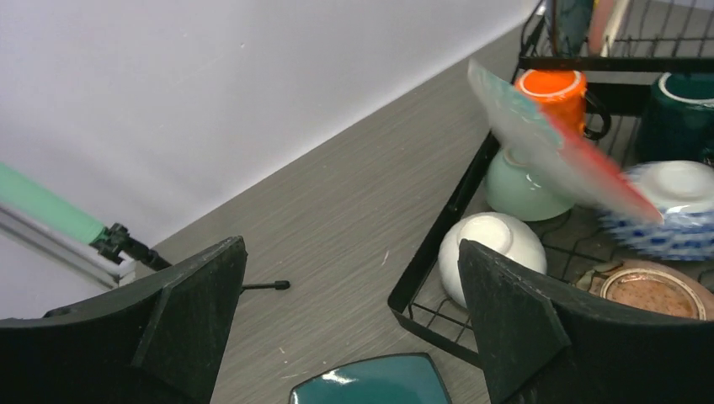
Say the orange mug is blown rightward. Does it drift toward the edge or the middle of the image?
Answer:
the edge
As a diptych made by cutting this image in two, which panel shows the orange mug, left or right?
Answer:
right
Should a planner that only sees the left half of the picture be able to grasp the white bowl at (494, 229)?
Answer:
no
